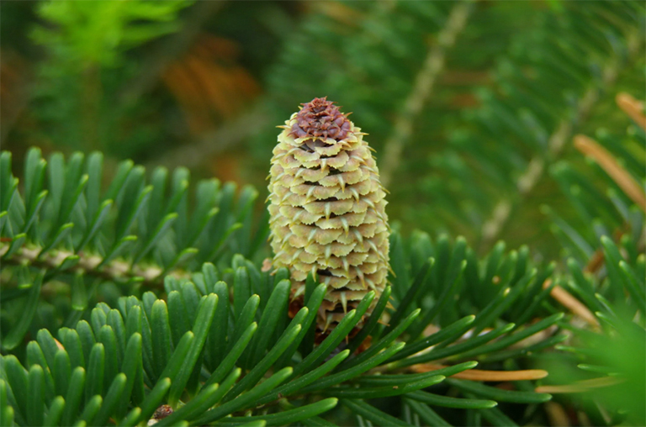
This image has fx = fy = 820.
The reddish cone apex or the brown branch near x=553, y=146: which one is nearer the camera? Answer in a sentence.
Looking at the reddish cone apex and the brown branch near x=553, y=146, what sits nearer the lens is the reddish cone apex.
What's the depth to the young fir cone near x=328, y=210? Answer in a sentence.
The range from the camera to the young fir cone near x=328, y=210 is 7.3in.
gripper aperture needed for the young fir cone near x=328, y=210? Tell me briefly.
Edge to edge, the young fir cone near x=328, y=210 spans 1.0in.
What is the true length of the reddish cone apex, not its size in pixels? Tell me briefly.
At its longest, the reddish cone apex measures roughly 0.5in.
